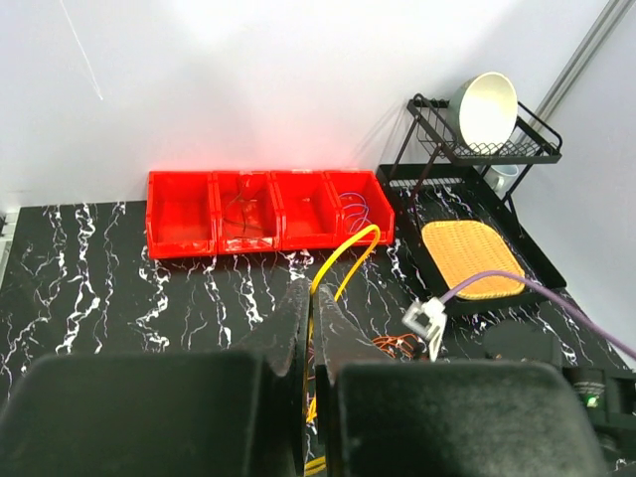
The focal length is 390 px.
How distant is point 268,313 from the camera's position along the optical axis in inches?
4.19

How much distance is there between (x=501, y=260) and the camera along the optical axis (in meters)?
0.81

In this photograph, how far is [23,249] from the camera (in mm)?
679

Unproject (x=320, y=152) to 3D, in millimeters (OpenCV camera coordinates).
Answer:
(2, -197, 853)

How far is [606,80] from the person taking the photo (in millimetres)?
806

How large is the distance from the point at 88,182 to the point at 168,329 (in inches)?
13.35

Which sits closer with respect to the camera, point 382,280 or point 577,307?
point 382,280

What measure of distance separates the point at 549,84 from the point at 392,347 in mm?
1046

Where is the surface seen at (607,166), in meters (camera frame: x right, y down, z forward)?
(0.617, -0.162, 0.820)

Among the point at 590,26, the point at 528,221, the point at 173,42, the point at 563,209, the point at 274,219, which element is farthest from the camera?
the point at 528,221

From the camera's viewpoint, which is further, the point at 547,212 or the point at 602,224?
the point at 547,212

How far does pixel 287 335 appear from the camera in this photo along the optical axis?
0.295 ft

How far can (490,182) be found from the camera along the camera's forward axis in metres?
0.99

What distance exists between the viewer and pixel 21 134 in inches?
24.92

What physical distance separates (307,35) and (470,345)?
63.0 centimetres

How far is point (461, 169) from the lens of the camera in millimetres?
1046

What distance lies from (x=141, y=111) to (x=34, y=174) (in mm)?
235
